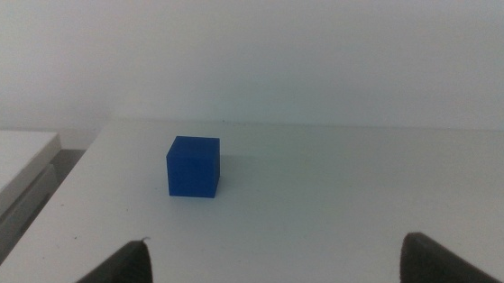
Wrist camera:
### Report fingertip-to-blue cube range. [centimeters] No need to be exact. Just the number.
33

